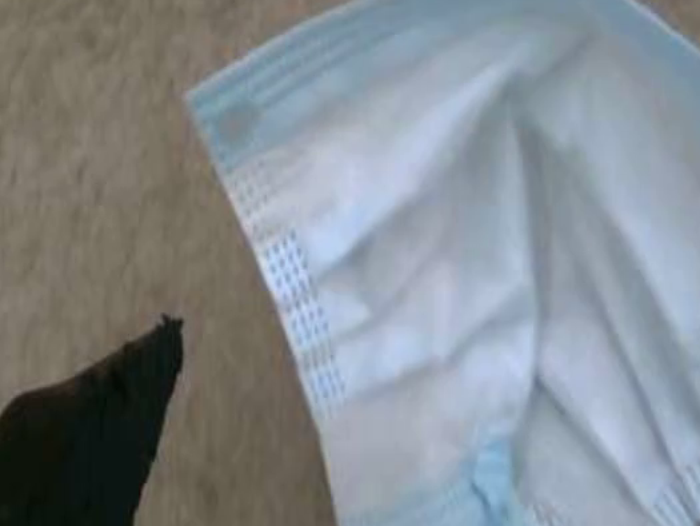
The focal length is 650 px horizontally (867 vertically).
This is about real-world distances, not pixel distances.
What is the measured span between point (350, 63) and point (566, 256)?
0.06m

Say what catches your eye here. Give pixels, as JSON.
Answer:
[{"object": "mask", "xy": [500, 305]}]

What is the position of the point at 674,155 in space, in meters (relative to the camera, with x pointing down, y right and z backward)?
(-0.018, 0.072, -0.141)

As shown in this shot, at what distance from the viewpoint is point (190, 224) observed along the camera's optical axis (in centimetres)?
19.0

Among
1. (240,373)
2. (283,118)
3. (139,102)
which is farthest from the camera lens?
(139,102)

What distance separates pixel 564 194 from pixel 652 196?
0.063 ft

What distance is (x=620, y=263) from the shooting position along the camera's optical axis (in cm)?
14.1

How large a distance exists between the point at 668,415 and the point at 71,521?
0.12m

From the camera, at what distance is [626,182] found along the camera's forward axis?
0.14 meters

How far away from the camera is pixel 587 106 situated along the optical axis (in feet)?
0.46

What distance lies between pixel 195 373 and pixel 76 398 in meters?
0.09

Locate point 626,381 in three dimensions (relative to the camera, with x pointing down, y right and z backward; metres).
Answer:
(0.020, 0.063, -0.141)

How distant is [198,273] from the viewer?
0.19 m

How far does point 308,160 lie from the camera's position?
13.0 cm

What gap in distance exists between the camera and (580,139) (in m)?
0.14

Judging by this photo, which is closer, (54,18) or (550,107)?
(550,107)

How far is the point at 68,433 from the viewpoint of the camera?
0.09 meters

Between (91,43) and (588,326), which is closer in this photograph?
(588,326)
